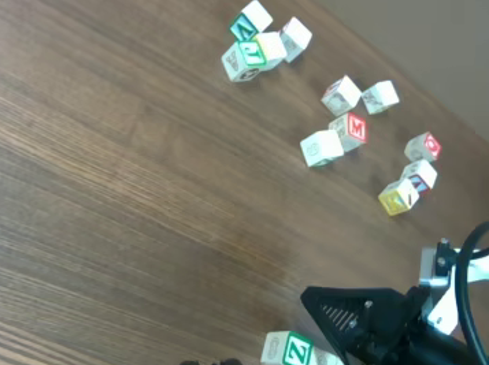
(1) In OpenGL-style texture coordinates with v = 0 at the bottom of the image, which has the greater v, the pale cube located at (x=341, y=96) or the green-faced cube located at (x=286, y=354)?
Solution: the pale cube
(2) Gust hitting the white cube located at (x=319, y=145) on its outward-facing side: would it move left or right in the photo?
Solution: left
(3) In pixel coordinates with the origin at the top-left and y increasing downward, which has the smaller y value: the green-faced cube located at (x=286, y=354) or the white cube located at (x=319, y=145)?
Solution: the white cube
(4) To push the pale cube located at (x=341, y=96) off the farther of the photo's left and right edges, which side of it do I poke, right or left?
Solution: right
